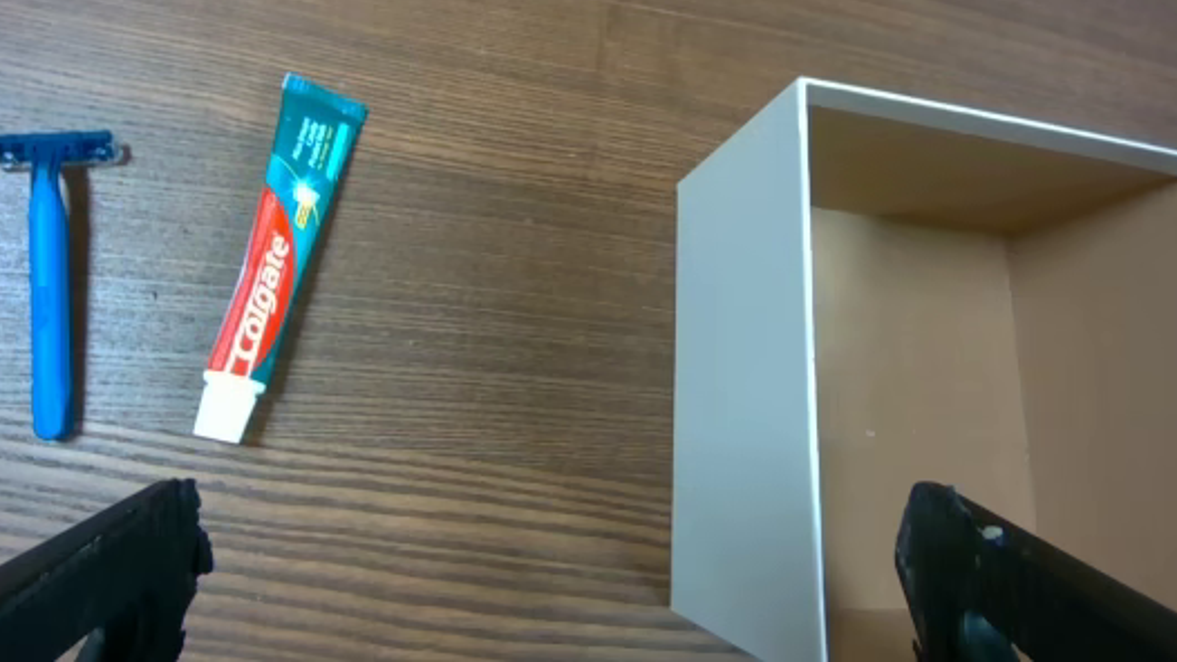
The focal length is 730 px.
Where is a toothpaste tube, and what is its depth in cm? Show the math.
Pixel: (321, 117)
Edges: (230, 441), (326, 92)
Span in pixels = sqrt((326 - 230)^2 + (441 - 92)^2) = 362 px
Real span: about 14.2 cm
Distance from the camera = focal length * real span / span in pixels = 730 * 14.2 / 362 = 28.6 cm
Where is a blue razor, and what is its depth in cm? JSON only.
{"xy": [23, 150], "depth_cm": 26.7}
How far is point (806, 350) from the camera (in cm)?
21.6
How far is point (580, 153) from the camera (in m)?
0.329
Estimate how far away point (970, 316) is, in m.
0.355
